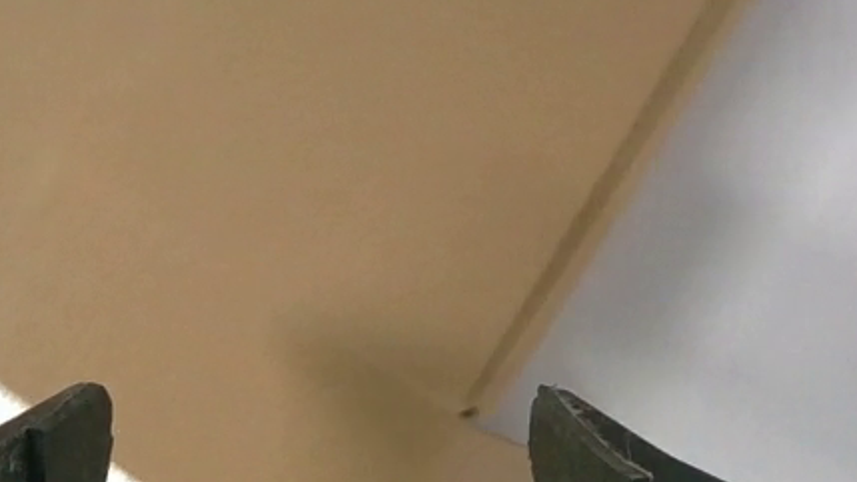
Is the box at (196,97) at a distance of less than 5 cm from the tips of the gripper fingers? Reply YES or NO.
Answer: NO
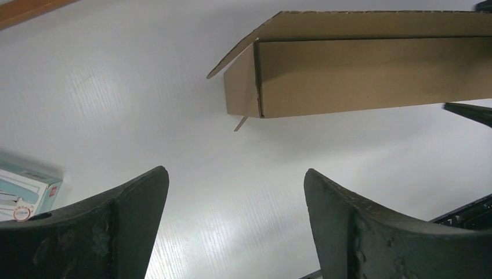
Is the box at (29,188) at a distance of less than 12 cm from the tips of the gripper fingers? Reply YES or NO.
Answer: NO
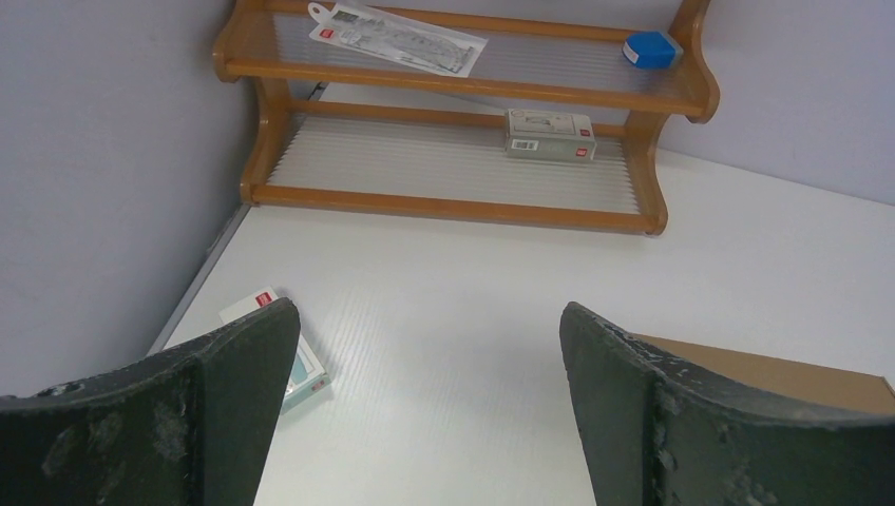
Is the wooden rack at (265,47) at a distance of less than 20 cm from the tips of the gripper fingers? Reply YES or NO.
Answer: NO
